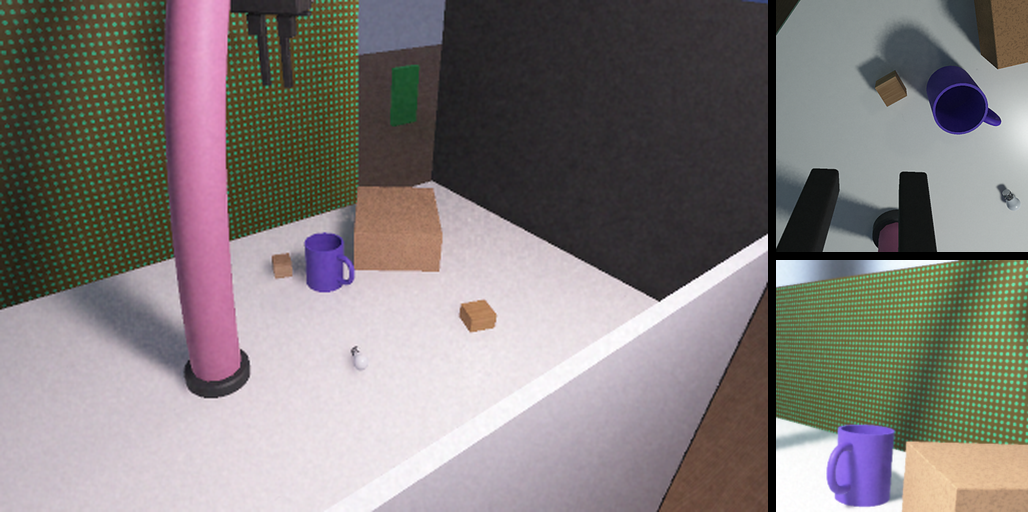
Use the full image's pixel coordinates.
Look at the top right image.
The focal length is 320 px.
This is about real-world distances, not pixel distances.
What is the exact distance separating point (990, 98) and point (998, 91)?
0.01 m

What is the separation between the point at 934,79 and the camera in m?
0.43

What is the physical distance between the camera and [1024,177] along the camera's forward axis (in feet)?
1.74

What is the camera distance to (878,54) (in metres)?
0.44

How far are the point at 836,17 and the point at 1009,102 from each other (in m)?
0.28

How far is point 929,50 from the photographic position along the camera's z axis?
440mm

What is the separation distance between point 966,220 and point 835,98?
313 millimetres

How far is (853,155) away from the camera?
1.660 ft

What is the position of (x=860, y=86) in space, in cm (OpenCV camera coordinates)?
(-5.9, -5.6, 45.9)

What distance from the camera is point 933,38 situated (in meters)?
0.43

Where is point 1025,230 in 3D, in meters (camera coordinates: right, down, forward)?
(0.223, 0.188, 0.579)

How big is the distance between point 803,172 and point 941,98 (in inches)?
9.91

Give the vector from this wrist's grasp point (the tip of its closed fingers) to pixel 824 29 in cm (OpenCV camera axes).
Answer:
(-8.9, -15.3, 28.6)

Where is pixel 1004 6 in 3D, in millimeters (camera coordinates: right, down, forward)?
(110, -128, 343)

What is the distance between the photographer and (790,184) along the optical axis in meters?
0.53

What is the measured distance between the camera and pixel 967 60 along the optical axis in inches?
17.61

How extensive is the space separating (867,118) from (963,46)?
17.2cm

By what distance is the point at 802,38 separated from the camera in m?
0.43

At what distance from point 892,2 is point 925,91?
0.429ft
